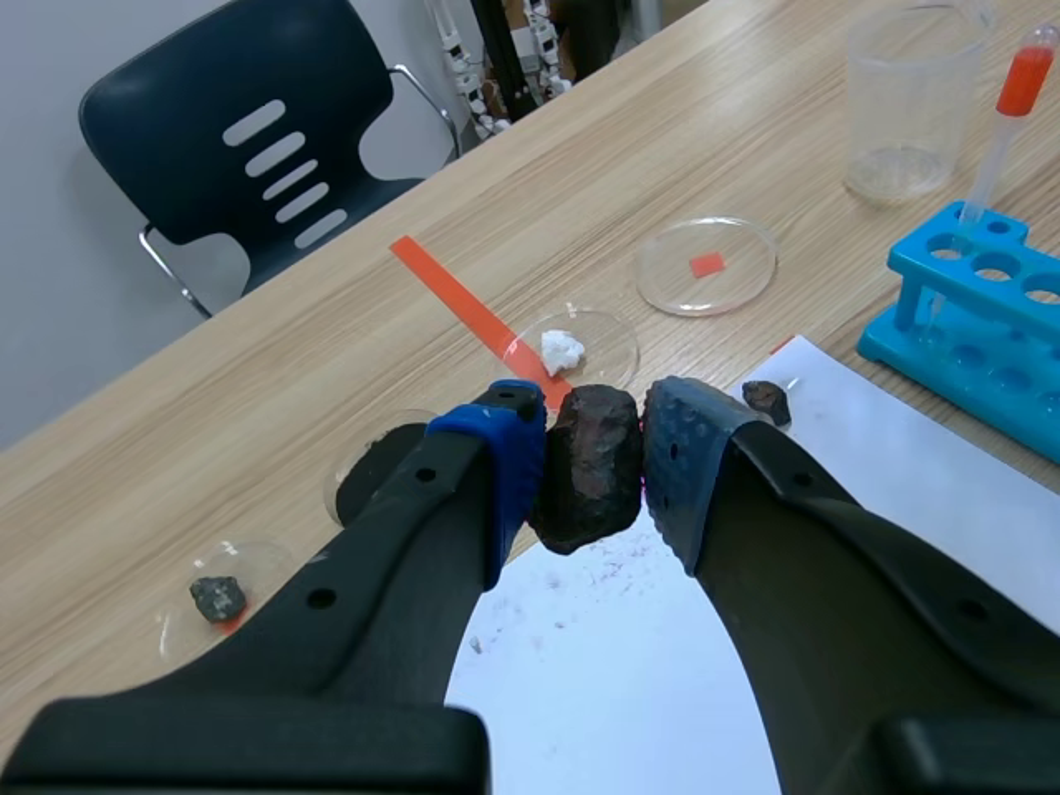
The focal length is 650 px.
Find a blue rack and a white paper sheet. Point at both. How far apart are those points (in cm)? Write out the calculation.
Blue rack: pixel (987, 355), depth ≈ 31.7 cm
White paper sheet: pixel (598, 669), depth ≈ 29.5 cm
Offset in the image plane ≈ 24.2 cm
Depth offset = 31.7 - 29.5 = 2.2 cm
Distance = sqrt(offset in the image plane^2 + depth offset^2) = sqrt(24.2^2 + 2.2^2) = 24.3 cm
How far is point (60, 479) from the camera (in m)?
0.490
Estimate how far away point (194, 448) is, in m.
0.468
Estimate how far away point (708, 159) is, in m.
0.507
